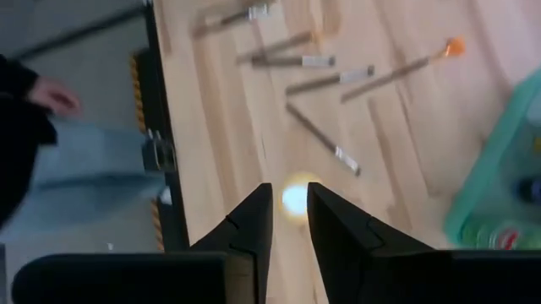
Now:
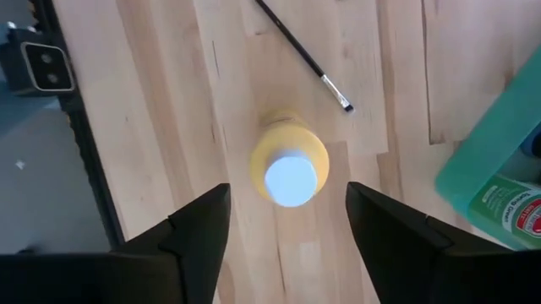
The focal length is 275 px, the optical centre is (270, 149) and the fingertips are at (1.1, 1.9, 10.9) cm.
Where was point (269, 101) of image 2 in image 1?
[300, 172]
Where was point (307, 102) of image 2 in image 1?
[326, 171]
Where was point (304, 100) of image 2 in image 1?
[325, 169]
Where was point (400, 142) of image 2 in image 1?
[404, 196]
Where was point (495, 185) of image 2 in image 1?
[486, 224]
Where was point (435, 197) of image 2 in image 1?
[445, 240]
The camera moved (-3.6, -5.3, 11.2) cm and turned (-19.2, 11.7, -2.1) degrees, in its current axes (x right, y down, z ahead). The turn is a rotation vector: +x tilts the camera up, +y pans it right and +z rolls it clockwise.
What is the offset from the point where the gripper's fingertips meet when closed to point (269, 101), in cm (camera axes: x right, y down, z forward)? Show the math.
Same point in image 1: (300, 172)
Lens distortion: small
Corrected for the turn = (300, 172) rotated by (19.2, -11.7, 2.1) degrees = (244, 78)
Disparity in x = 244 − 269 = -25 px
Pixels from centre = 244 − 270 = -26 px
Depth = (focal length × move right − pixels from centre × move ahead) ÷ disparity = (275 × (-3.6) − (-26) × 11.2) ÷ (-25) = (-990 − (-291.2)) ÷ (-25) = -698.8 ÷ (-25) = 28.0 cm
Right of the camera = (x − centre x) × depth ÷ focal length = (269 − 270) × 28.0 ÷ 275 = -0.1 cm
Down from the camera = (y − centre y) × depth ÷ focal length = (101 − 149) × 28.0 ÷ 275 = -4.9 cm
Offset = (right, down, depth) − fingertips = (-0.1, -4.9, 28.0) − (1.1, 1.9, 10.9) = (-1.2, -6.8, 17.1) cm
Is that point where the fingertips would close? no
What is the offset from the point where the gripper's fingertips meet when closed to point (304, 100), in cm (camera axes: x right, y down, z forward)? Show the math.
Same point in image 1: (325, 169)
Lens distortion: small
Corrected for the turn = (325, 169) rotated by (19.2, -11.7, 2.1) degrees = (269, 76)
Disparity in x = 269 − 304 = -35 px
Pixels from centre = 269 − 270 = -1 px
Depth = (focal length × move right − pixels from centre × move ahead) ÷ disparity = (275 × (-3.6) − (-1) × 11.2) ÷ (-35) = (-990 − (-11.2)) ÷ (-35) = -978.8 ÷ (-35) = 28.0 cm
Right of the camera = (x − centre x) × depth ÷ focal length = (304 − 270) × 28.0 ÷ 275 = 3.5 cm
Down from the camera = (y − centre y) × depth ÷ focal length = (100 − 149) × 28.0 ÷ 275 = -5.0 cm
Offset = (right, down, depth) − fingertips = (3.5, -5.0, 28.0) − (1.1, 1.9, 10.9) = (2.4, -6.9, 17.1) cm
Is that point where the fingertips would close? no
